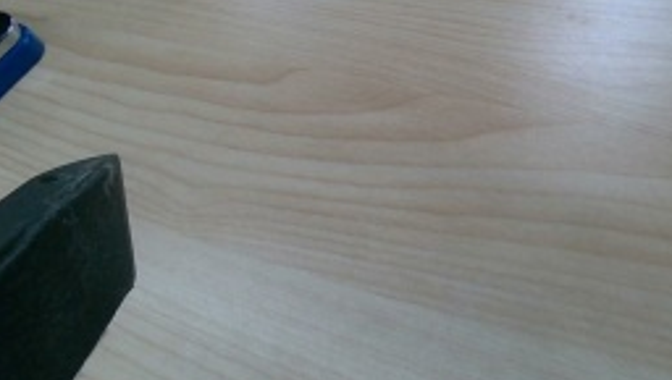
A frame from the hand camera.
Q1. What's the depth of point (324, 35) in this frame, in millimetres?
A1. 247 mm

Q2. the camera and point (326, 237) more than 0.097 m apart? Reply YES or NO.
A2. YES

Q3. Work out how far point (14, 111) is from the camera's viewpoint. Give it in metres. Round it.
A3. 0.24 m

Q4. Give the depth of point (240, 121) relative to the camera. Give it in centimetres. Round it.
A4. 22 cm

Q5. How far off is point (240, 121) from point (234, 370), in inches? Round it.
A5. 4 in

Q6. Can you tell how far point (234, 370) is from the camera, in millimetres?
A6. 162 mm

